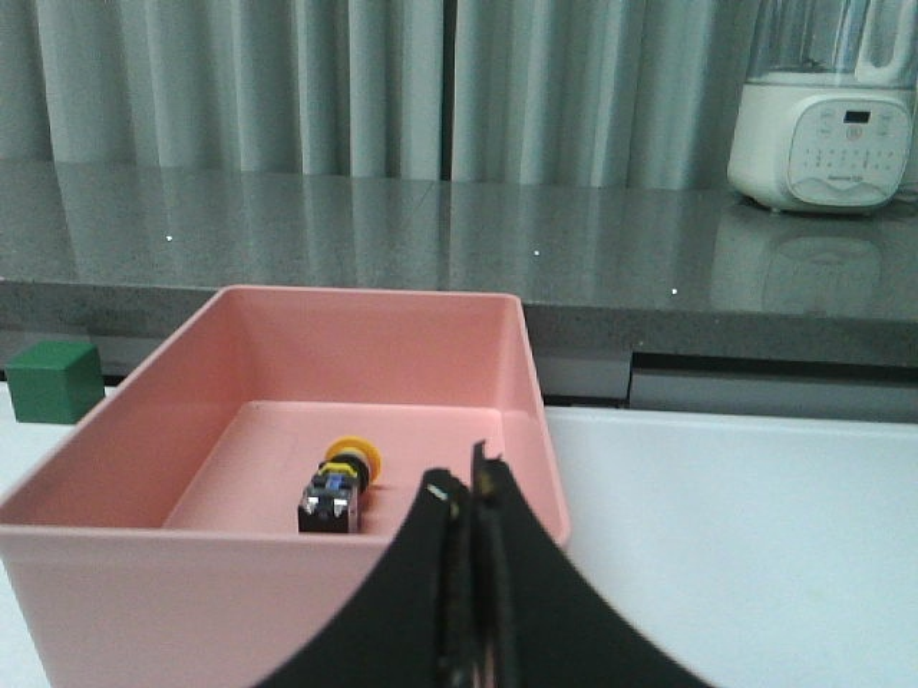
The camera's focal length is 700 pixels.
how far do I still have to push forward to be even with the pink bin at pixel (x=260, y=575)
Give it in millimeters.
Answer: 136 millimeters
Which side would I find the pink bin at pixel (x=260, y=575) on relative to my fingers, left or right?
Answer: left
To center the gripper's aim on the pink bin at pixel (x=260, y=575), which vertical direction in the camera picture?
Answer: down
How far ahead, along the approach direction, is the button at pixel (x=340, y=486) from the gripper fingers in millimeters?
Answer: 263 millimeters
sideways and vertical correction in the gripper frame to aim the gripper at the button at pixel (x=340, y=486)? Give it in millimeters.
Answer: 73 millimeters to the left, 166 millimeters down
